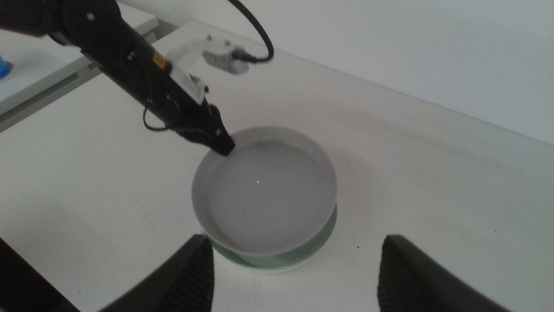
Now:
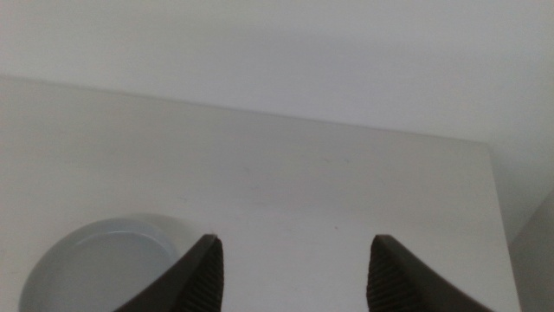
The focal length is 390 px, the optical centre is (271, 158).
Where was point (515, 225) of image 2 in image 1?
out of view
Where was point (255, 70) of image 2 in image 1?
[450, 52]
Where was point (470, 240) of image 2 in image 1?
out of view
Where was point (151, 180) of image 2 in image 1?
[319, 131]
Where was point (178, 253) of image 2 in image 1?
[335, 197]
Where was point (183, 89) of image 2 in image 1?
[367, 59]
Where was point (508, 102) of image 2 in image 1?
out of view
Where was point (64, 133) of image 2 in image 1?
[254, 75]
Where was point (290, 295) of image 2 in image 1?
hidden
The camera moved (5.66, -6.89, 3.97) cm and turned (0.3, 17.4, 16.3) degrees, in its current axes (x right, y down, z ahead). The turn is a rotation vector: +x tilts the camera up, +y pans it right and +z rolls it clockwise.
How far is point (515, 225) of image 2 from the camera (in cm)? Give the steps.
Match in image 1: out of view, so can't triangulate
Depth ≈ 77.6 cm
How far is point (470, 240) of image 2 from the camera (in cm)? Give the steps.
Match in image 1: out of view, so can't triangulate
Depth ≈ 51.8 cm
